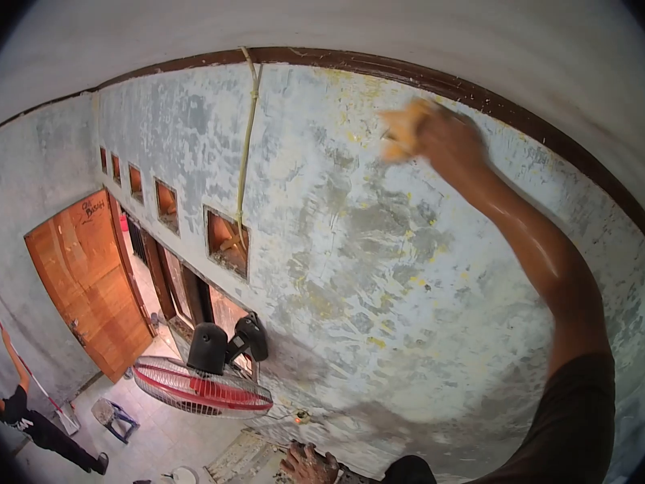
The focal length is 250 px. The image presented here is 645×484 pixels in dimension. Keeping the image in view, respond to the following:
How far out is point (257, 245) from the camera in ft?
2.080

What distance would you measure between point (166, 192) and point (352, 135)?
0.904 m

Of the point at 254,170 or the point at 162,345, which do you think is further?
the point at 162,345

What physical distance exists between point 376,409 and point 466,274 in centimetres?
62.9

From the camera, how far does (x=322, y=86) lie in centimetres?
38.5

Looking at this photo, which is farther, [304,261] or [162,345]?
[162,345]

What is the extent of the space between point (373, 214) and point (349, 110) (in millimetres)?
193

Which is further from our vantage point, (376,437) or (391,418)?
(376,437)

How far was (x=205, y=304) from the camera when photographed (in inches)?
46.00

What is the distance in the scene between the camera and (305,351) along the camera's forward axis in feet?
2.428

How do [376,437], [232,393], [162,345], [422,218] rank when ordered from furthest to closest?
[162,345], [376,437], [232,393], [422,218]

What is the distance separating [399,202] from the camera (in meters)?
0.410

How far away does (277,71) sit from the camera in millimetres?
406

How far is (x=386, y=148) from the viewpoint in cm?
38.2

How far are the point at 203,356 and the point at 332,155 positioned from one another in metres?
0.609

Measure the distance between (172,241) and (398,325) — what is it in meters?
0.919

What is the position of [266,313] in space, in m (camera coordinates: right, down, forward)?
(-0.177, 0.227, 0.748)

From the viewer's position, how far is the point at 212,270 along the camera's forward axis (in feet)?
2.694

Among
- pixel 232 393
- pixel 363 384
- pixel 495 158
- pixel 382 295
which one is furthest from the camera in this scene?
pixel 363 384

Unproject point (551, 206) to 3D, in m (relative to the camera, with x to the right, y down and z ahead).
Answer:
(0.372, -0.059, 0.271)

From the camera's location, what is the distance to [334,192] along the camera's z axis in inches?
18.31

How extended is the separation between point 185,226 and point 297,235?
1.689 ft

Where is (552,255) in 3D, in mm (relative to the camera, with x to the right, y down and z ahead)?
(281, 16, 205)
